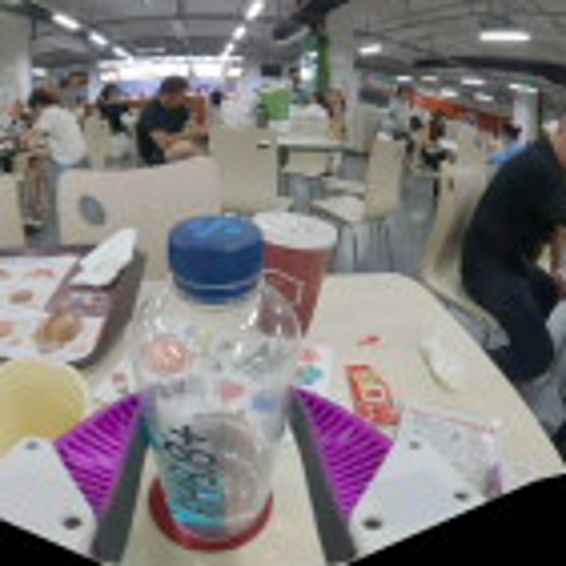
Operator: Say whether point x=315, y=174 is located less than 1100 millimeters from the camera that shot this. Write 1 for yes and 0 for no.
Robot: 0
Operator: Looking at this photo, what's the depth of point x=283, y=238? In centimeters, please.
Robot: 34.4 centimeters
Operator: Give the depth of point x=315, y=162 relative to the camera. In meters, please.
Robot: 2.638 meters
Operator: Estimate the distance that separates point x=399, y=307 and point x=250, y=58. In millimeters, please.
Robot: 8102 millimeters
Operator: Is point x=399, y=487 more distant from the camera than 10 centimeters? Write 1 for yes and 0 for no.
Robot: 0
